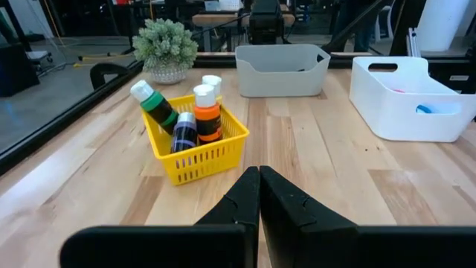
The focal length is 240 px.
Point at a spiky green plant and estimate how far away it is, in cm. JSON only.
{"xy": [165, 45], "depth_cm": 51.7}
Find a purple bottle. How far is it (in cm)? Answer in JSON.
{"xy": [184, 132], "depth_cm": 31.9}
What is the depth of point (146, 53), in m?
0.536
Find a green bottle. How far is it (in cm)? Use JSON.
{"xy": [154, 103], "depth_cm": 34.2}
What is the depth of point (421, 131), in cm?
35.7
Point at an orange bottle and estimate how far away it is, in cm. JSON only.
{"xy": [207, 117], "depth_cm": 30.6}
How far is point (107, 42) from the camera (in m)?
4.917
